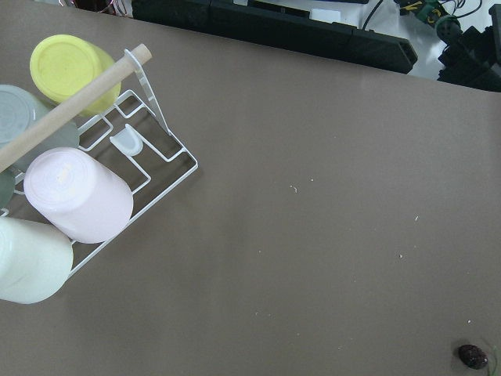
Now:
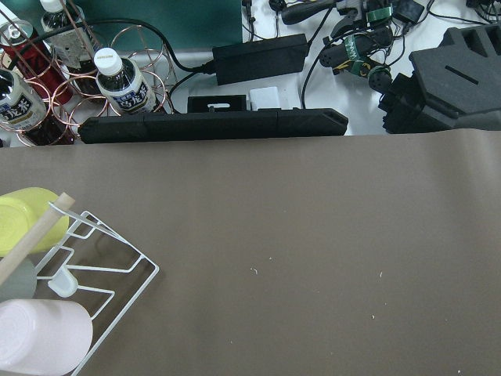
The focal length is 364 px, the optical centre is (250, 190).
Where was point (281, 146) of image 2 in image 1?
[343, 70]
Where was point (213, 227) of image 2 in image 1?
[259, 137]
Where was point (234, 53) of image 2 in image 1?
out of view
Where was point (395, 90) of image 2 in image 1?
[465, 42]
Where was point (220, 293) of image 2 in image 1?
[256, 203]
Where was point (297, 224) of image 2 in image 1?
[344, 152]
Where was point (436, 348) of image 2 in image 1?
[452, 295]
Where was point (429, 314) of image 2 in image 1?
[453, 264]
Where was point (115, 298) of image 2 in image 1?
[150, 185]
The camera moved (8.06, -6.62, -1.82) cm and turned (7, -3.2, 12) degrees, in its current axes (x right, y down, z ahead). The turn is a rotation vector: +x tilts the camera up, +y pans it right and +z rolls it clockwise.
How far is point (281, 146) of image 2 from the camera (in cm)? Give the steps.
In image 1: (343, 70)
Lens distortion: small
Without the rotation = (343, 70) rotated by (-7, 3.2, -12) degrees = (339, 98)
Shift in x = 339 - 281 = 58 px
Pixels from centre = 339 - 250 = 89 px
Depth = (focal length × move right - pixels from centre × move ahead) / shift = (364 × 8.06 - 89 × (-1.82)) / 58 = (2933.84 - (-161.98)) / 58 = 3095.82 / 58 = 53.4 cm
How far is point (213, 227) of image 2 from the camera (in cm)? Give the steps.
In image 1: (259, 137)
Lens distortion: small
Without the rotation = (259, 137) rotated by (-7, 3.2, -12) degrees = (273, 179)
Shift in x = 273 - 213 = 60 px
Pixels from centre = 273 - 250 = 23 px
Depth = (focal length × move right - pixels from centre × move ahead) / shift = (364 × 8.06 - 23 × (-1.82)) / 60 = (2933.84 - (-41.86)) / 60 = 2975.7 / 60 = 49.6 cm
